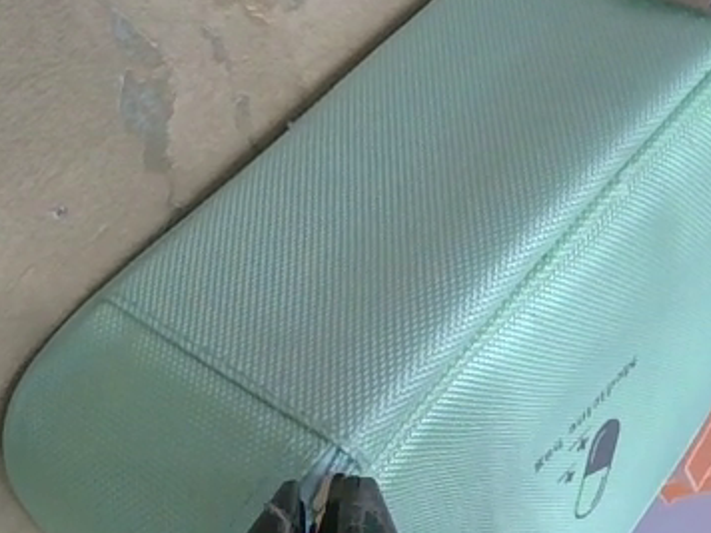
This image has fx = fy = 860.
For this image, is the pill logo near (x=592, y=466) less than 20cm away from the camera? no
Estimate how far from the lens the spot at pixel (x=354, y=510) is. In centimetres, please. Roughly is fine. 12
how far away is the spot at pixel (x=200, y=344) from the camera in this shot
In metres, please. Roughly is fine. 0.19
